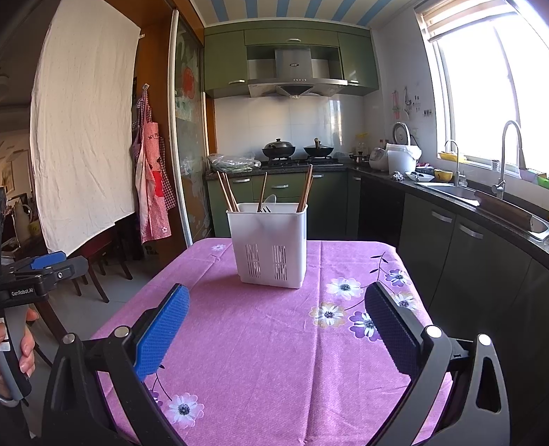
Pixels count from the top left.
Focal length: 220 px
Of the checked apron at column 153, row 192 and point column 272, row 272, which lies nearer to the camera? Point column 272, row 272
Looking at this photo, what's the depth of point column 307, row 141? 2.24 metres
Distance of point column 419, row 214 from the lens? 0.89 metres
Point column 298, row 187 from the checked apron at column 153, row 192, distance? 1.19 metres
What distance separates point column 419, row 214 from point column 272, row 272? 0.87 metres
